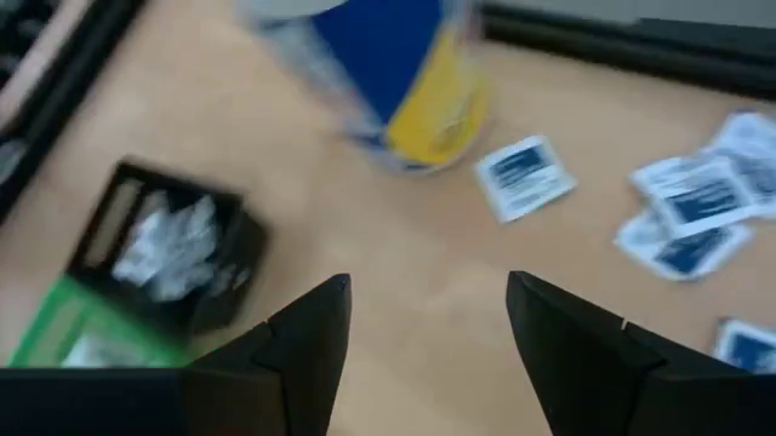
1. Depth estimate for the white blue-printed packet at (524, 177), please. A rough figure will do.
10 inches
2. Tell me if the white blue-printed packet at (524, 177) would slide into a 4.5 inches opening without touching the sides.
yep
